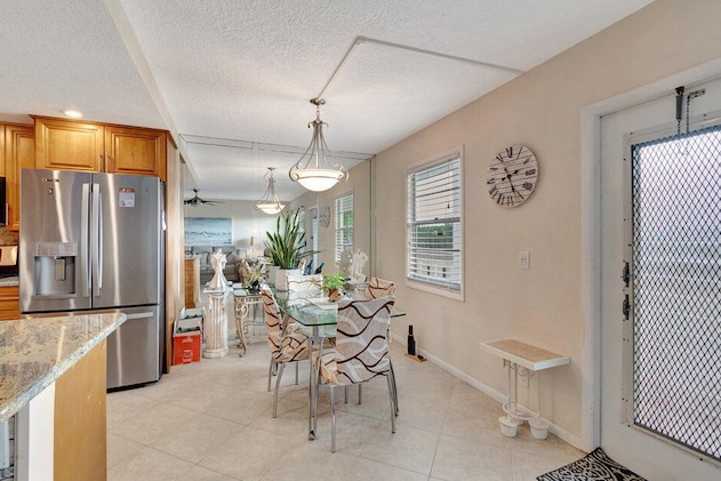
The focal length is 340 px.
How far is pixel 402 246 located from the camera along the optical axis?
13.8ft

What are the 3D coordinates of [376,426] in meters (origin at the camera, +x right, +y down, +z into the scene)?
(0.11, 1.30, 2.39)

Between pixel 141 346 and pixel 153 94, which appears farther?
pixel 141 346

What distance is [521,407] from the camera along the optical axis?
99.1 inches

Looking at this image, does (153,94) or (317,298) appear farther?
(317,298)

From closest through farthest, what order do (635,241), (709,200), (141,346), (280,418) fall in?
(709,200)
(635,241)
(280,418)
(141,346)

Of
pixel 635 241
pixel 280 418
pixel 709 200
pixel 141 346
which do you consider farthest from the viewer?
pixel 141 346

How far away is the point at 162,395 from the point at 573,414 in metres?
3.10

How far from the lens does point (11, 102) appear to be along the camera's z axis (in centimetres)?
263

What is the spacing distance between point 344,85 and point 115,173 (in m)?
2.26

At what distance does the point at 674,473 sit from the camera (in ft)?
5.63

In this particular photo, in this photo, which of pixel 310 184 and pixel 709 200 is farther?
pixel 310 184

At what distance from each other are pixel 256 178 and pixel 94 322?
10.6 feet

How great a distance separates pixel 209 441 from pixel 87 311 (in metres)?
1.63

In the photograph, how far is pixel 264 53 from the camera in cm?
225

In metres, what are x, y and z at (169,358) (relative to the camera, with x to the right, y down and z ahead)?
(-1.88, 1.16, 3.37)

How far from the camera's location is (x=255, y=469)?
1.95m

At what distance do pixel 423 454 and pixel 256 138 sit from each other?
142 inches

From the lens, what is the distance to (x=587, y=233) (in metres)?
2.08

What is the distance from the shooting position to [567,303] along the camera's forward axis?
2208 millimetres

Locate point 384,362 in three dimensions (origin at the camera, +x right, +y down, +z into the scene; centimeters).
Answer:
(16, 81, 228)

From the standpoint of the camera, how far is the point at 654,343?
5.98 feet

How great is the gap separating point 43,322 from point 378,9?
220cm
